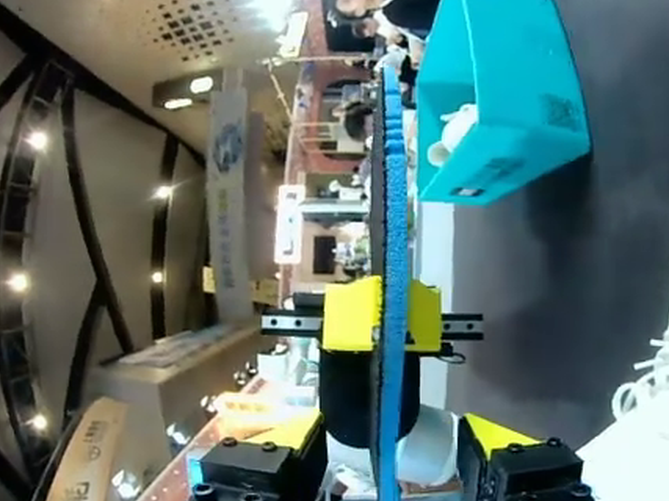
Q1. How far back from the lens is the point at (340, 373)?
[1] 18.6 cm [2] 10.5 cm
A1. [1]

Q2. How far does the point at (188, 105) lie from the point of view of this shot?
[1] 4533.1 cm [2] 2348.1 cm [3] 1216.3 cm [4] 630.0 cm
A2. [4]

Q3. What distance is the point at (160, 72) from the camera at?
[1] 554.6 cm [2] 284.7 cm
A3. [1]

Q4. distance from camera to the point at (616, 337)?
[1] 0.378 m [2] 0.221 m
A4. [2]

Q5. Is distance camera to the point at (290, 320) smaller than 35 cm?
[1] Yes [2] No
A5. [1]

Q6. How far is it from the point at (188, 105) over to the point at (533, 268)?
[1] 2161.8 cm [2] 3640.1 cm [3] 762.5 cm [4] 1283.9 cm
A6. [3]

